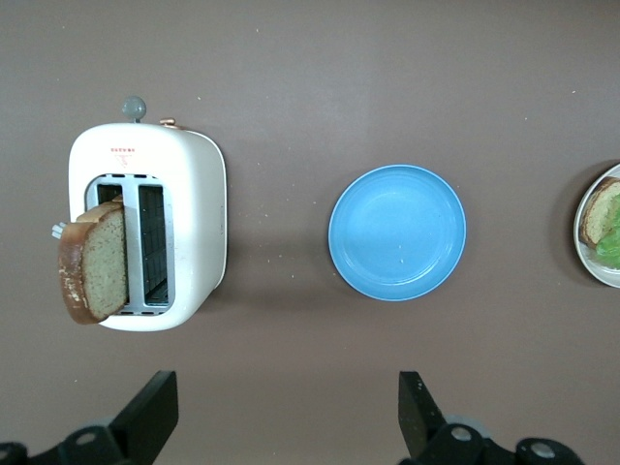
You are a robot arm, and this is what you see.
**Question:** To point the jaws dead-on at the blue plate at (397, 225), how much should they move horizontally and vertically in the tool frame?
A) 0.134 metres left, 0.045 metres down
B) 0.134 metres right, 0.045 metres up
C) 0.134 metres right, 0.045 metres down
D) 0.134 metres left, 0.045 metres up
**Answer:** B) 0.134 metres right, 0.045 metres up

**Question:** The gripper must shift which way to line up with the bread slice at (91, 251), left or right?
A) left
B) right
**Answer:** A) left

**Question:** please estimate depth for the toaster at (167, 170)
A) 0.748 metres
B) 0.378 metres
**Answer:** B) 0.378 metres

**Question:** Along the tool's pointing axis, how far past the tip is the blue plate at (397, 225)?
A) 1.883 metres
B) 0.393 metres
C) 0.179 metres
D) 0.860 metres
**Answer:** B) 0.393 metres

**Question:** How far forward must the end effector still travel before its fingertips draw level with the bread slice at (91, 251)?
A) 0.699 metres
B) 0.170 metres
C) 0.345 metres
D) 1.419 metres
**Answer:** B) 0.170 metres

